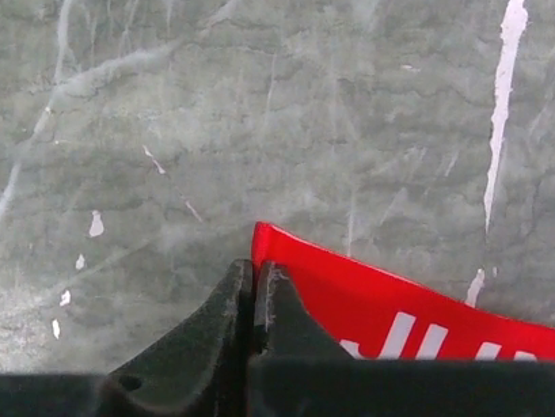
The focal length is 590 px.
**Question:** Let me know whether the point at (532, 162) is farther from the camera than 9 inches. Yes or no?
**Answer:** no

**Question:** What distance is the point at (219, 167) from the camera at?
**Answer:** 5.8 inches

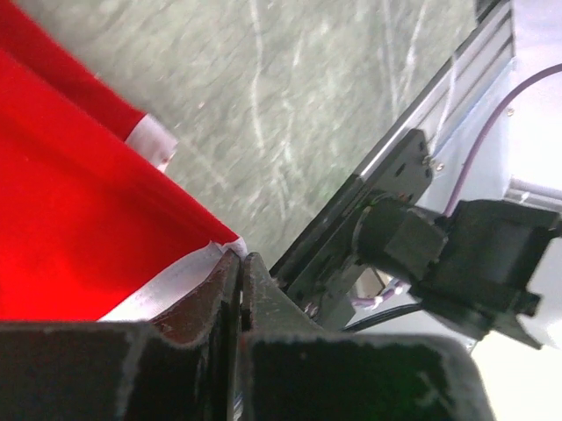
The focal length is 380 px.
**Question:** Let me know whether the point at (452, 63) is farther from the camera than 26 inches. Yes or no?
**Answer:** no

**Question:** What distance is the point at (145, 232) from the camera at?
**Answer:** 7.5 inches

